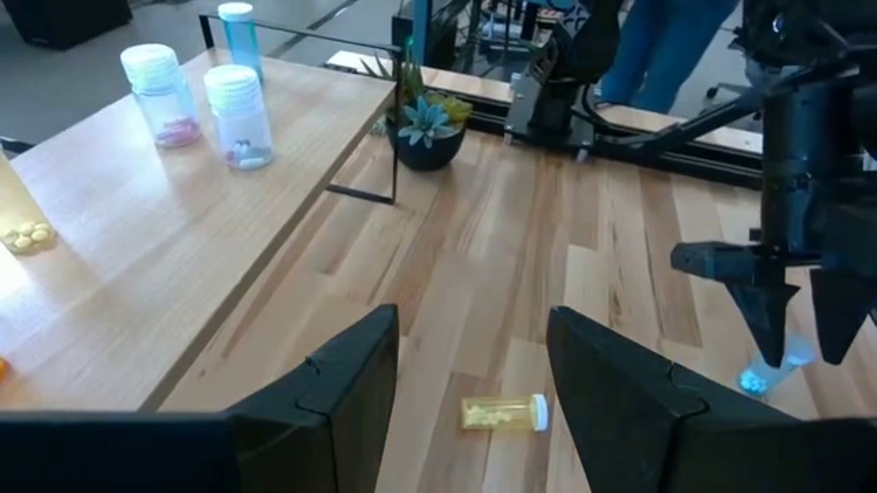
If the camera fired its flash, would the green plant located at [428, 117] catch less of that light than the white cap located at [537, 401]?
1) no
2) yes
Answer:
2
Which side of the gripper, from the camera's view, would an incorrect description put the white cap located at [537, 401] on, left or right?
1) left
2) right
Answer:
1
